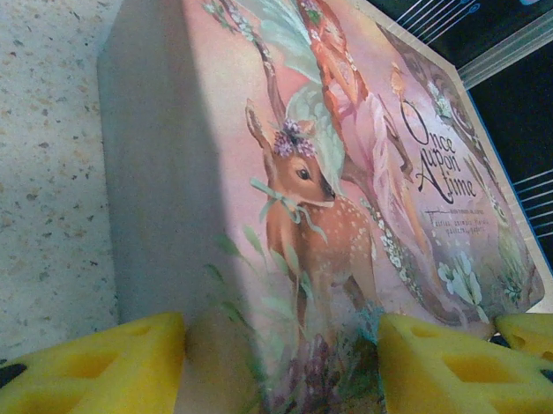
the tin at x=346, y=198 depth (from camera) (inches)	4.4
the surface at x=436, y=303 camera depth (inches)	5.0
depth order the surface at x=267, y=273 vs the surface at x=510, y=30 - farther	surface at x=510, y=30
